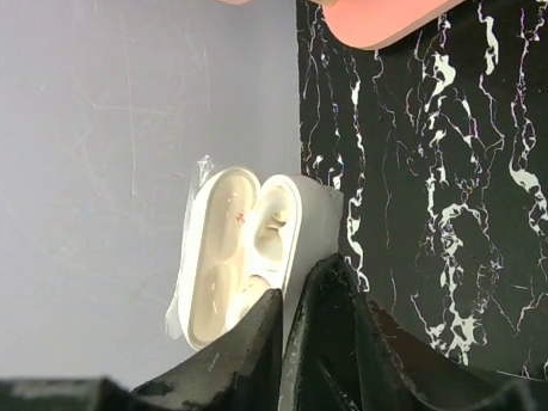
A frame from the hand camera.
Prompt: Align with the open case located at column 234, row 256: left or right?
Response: Left.

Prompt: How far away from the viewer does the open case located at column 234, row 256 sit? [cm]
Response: 15.8cm.

